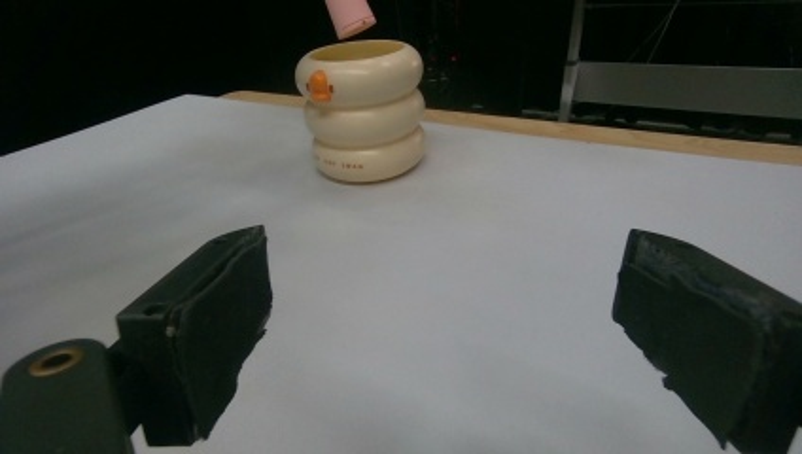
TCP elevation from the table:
9.3 centimetres
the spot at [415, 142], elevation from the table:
2.6 centimetres
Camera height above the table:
16.2 centimetres
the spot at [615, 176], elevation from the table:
0.0 centimetres
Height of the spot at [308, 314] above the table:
0.0 centimetres
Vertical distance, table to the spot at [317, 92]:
8.0 centimetres
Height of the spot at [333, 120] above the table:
5.7 centimetres
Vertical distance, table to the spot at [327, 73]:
9.2 centimetres
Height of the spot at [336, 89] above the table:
8.1 centimetres
